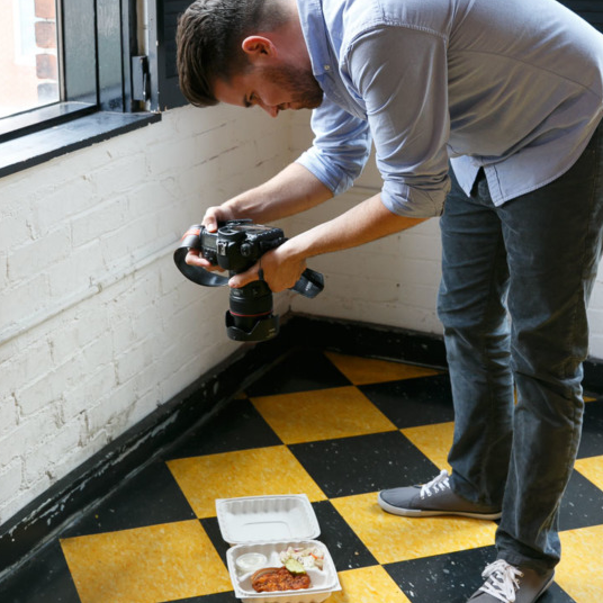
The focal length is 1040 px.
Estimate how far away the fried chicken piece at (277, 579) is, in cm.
223.6
